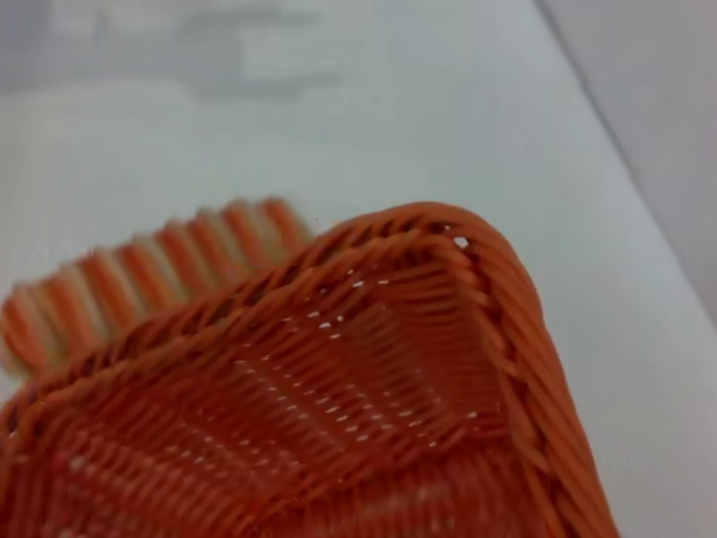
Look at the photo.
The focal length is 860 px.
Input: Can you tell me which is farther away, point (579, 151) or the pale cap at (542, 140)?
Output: No pale cap in view, so I can't say.
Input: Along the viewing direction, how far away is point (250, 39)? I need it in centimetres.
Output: Point (250, 39) has a depth from the camera of 55.5 cm.
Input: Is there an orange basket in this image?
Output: Yes
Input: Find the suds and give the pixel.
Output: No suds in view, so I can't say.
